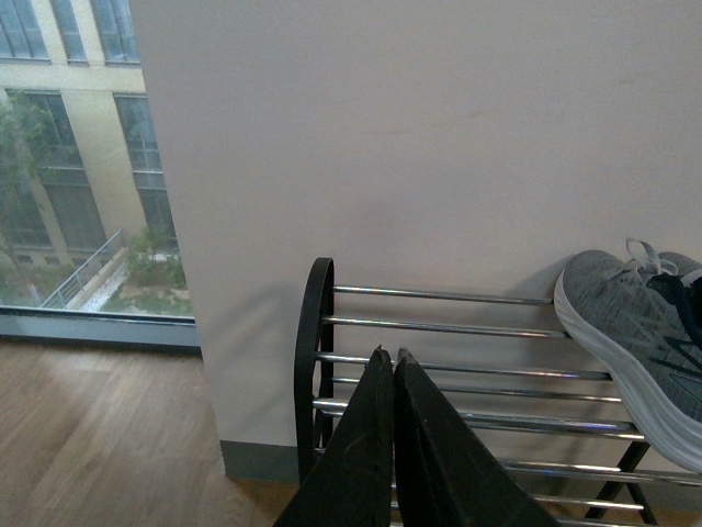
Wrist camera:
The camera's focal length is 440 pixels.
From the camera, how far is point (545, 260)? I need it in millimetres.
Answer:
514 millimetres
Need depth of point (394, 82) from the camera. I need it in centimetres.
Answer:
42.7 centimetres
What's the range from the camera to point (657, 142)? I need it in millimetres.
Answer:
439 millimetres
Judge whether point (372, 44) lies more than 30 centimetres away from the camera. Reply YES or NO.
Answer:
YES
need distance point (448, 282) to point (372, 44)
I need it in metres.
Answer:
0.281 metres
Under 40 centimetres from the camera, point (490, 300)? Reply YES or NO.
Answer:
NO
